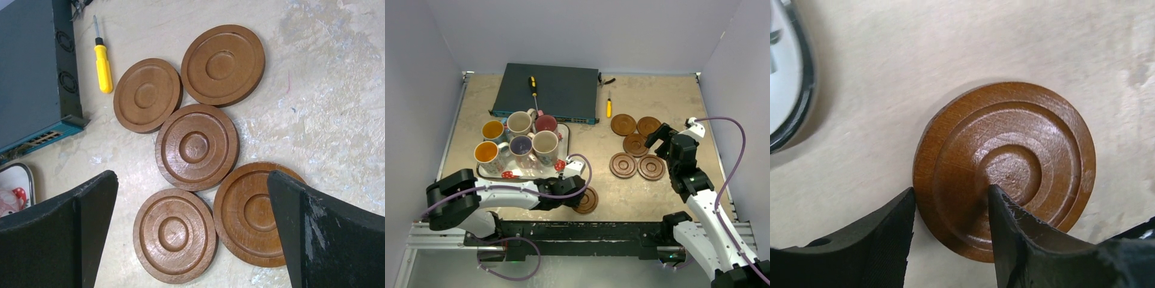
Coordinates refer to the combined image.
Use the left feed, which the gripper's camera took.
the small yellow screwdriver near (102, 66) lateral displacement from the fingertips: 0.14 m to the left.
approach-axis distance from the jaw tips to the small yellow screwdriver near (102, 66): 0.27 m.
